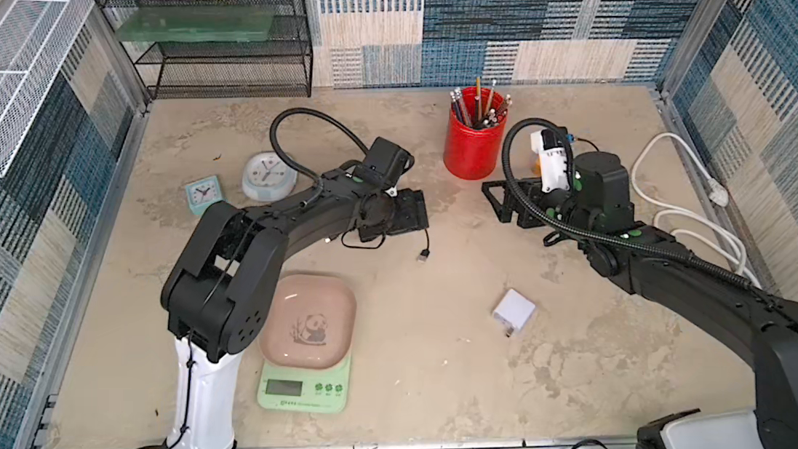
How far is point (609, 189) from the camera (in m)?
0.677
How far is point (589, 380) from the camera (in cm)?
84.2
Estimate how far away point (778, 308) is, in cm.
48.9
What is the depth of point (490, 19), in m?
1.139
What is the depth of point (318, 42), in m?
1.166
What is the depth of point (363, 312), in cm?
93.9
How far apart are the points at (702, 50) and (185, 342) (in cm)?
111.7
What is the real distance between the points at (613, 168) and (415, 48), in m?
0.601
